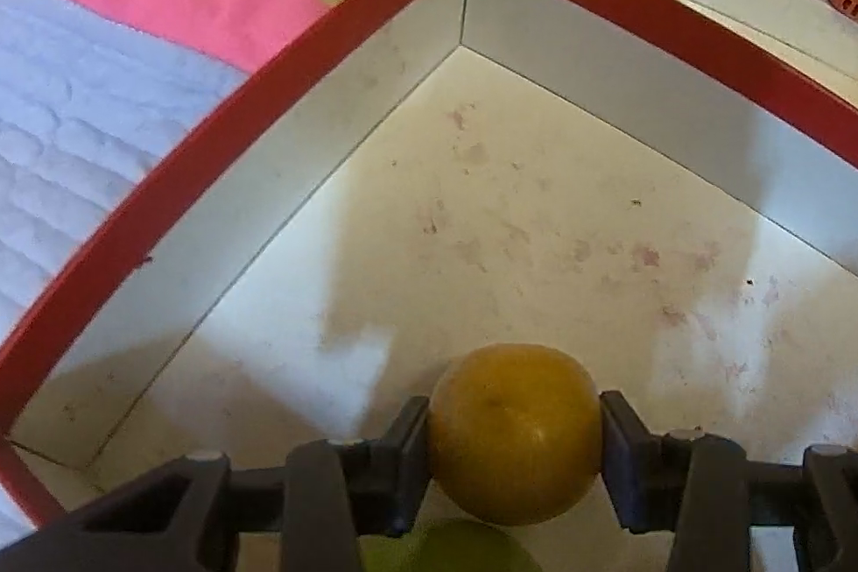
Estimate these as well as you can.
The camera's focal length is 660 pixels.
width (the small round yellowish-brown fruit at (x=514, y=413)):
3.6 cm.
